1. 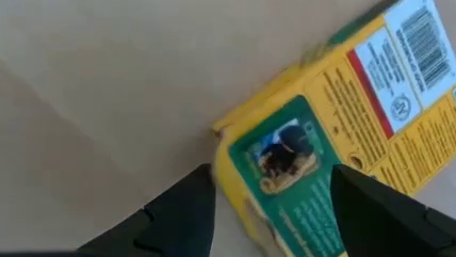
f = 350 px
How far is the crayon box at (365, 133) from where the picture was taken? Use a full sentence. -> The camera is separated from the crayon box at (365, 133) by 5.0in.
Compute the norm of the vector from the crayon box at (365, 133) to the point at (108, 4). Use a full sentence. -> The 3D distance between the crayon box at (365, 133) and the point at (108, 4) comes to 3.8in.
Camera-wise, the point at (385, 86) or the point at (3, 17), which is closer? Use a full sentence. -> When the point at (385, 86) and the point at (3, 17) are compared by distance to the camera, the closer is the point at (3, 17).
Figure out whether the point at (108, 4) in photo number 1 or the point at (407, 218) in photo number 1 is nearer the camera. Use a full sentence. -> Looking at the point at (407, 218) in photo number 1 and the point at (108, 4) in photo number 1, the camera sits closer to the point at (407, 218) in photo number 1.
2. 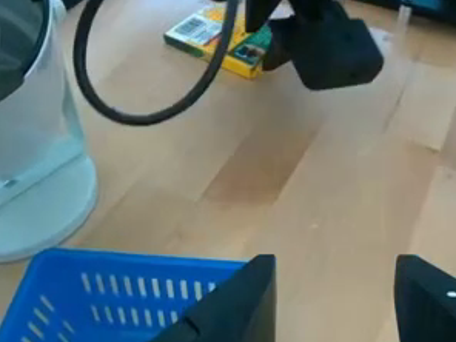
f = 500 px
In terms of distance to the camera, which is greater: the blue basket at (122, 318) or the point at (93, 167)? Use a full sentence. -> Looking at the blue basket at (122, 318) and the point at (93, 167), the one further back is the point at (93, 167).
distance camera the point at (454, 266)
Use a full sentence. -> The z-distance from the camera to the point at (454, 266) is 11.6in.
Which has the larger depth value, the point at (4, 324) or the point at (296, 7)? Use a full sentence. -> Between the point at (4, 324) and the point at (296, 7), the more distant from the lens is the point at (296, 7).
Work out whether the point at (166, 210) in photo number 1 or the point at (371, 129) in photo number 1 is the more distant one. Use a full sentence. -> From the camera's viewpoint, the farther of the point at (166, 210) in photo number 1 and the point at (371, 129) in photo number 1 is the point at (371, 129) in photo number 1.
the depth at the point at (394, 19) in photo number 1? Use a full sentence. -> The point at (394, 19) in photo number 1 appears at a camera distance of 4.8in.
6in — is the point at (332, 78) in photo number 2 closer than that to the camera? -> No
